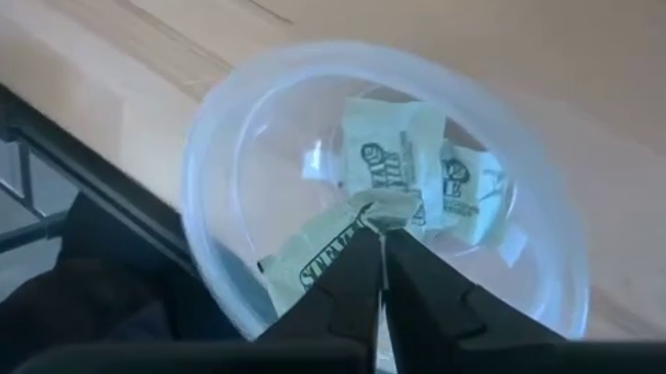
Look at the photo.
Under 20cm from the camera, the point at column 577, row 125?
yes

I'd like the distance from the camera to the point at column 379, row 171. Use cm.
~13.6cm

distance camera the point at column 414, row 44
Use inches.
~5.2in

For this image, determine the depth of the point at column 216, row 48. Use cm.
~16.9cm

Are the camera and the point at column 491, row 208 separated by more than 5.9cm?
yes

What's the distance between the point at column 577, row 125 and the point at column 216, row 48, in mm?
~126mm

